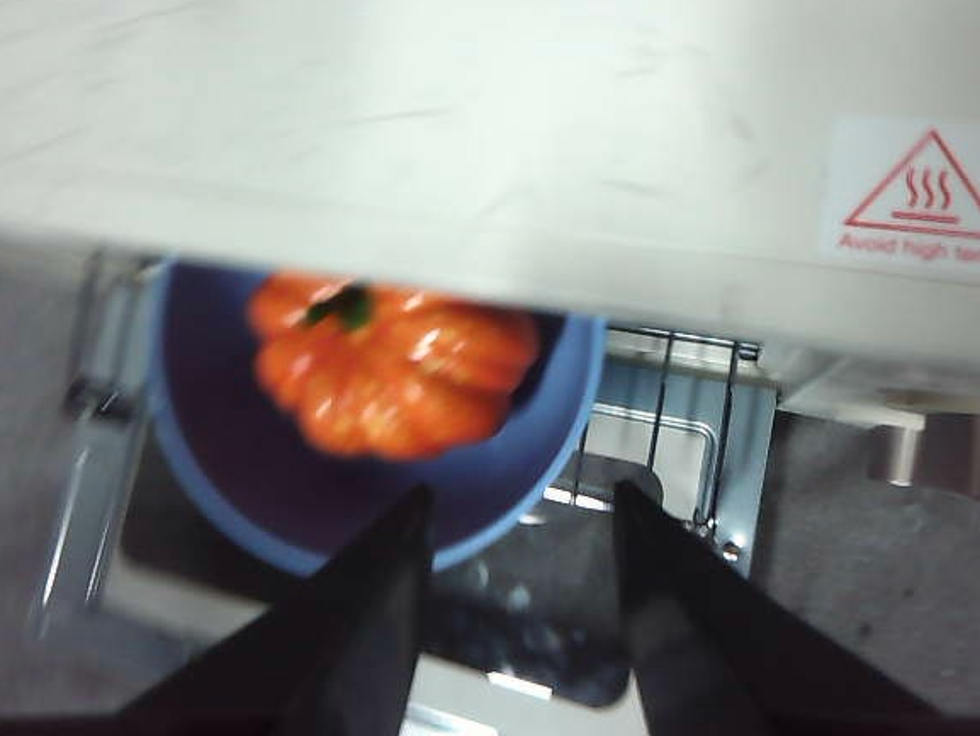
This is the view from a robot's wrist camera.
The gap from the gripper tips to the pumpkin at <388, 361> is around 0.089 m.
